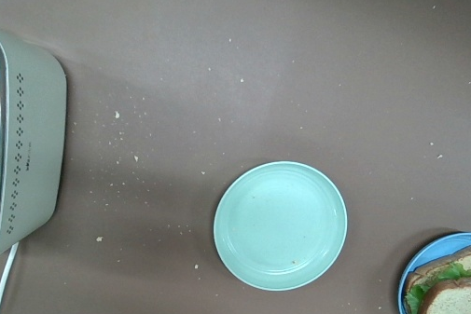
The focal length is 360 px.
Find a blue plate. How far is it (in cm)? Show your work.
Pixel: (280, 225)
Edges: (214, 225), (346, 225)
Span in the image = 346 - 214 = 132 px
Actual span: about 20.1 cm
Distance = focal length * actual span / span in the image = 360 * 20.1 / 132 = 54.8 cm
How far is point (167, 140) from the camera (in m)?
0.52
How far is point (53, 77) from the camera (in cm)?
43.7
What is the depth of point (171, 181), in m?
0.53
